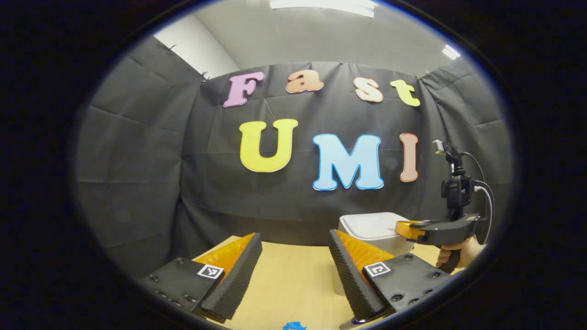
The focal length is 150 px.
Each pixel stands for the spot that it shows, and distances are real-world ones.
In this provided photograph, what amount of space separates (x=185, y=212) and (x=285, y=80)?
1.38m

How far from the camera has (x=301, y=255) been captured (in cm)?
64.8

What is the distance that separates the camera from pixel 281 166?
813 millimetres

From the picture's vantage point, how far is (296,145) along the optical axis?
0.81 metres

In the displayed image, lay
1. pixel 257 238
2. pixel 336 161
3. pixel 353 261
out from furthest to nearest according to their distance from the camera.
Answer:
pixel 336 161 > pixel 257 238 > pixel 353 261

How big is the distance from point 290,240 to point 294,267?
258mm

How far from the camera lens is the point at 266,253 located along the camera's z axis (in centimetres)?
66.1

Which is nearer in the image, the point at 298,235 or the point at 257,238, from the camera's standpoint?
the point at 257,238

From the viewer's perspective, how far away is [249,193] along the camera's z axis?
2.708ft

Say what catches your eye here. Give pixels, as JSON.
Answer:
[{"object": "white desktop bin", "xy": [373, 227]}]

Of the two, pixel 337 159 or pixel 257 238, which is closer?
pixel 257 238

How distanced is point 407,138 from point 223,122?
1253 mm

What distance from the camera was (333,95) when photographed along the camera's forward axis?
815 millimetres

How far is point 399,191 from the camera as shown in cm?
70.5

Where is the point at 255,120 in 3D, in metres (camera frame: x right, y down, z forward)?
(-0.229, -0.355, 0.871)

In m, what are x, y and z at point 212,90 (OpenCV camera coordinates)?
(-0.698, -0.790, 0.972)

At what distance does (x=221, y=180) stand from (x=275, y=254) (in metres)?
0.59

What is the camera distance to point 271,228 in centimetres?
80.3
